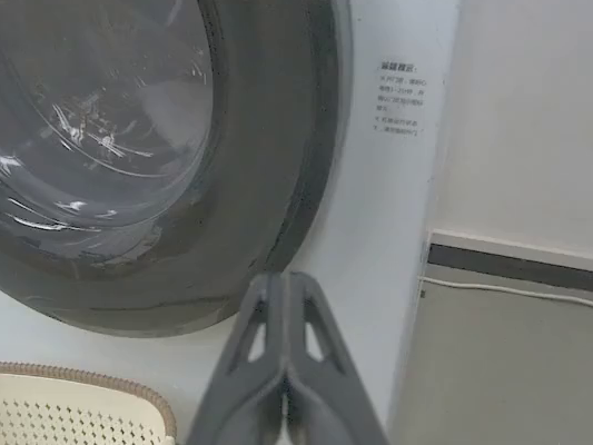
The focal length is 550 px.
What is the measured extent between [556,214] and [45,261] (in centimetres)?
78.9

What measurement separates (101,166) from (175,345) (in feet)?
0.638

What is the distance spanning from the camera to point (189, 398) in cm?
58.5

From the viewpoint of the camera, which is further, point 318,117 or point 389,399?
point 389,399

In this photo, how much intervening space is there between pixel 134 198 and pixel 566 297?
0.776 meters

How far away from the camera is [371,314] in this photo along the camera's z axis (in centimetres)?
45.2

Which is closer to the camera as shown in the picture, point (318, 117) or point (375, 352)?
point (318, 117)

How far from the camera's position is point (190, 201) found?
423 mm

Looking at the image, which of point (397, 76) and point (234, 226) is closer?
point (397, 76)

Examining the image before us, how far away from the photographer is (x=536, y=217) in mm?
932

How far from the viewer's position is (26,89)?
512mm

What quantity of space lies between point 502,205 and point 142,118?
670 millimetres

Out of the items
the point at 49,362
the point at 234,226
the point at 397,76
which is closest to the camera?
the point at 397,76

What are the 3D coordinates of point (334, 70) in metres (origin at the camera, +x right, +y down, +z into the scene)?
(0.021, -0.087, 0.319)

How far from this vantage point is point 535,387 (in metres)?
0.784

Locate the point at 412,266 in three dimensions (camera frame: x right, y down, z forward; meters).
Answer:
(0.087, 0.034, 0.419)

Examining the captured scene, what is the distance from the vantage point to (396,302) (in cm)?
43.8

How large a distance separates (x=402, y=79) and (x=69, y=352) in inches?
19.12

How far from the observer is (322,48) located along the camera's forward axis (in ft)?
1.034

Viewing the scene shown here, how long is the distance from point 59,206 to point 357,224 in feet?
0.989

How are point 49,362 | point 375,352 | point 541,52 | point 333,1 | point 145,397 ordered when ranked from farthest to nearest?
point 541,52, point 49,362, point 145,397, point 375,352, point 333,1

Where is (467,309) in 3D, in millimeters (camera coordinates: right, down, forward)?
(292, 151, 938)

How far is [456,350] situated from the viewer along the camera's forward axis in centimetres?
84.9
